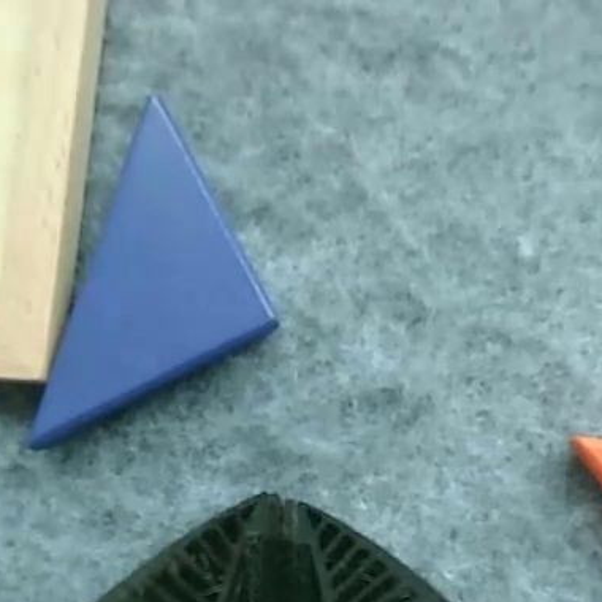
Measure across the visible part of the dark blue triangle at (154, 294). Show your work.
Physical size ≈ 3.3 cm
Endpoints: (88, 270), (265, 335)
Size in pixels = √((265 − 88)² + (335 − 270)²) = 189 px
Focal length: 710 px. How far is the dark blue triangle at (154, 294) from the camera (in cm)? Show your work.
Distance = focal length × physical size / size in pixels = 710 × 3.3 / 189 = 12.4 cm
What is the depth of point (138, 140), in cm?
12.6
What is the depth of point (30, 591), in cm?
12.6
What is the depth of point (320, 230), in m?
0.134
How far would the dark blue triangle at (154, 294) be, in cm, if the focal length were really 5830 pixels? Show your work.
Distance = focal length × physical size / size in pixels = 5830 × 3.3 / 189 = 101.8 cm
